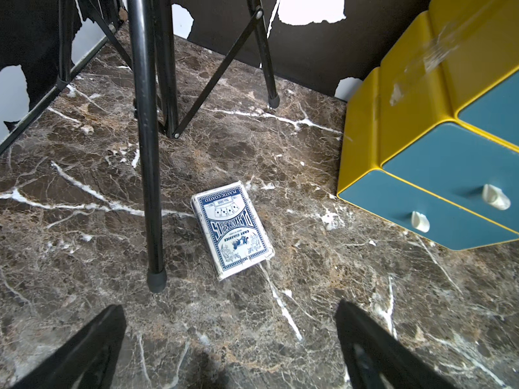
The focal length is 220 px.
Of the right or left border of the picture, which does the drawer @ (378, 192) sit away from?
left
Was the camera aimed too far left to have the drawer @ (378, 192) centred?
yes
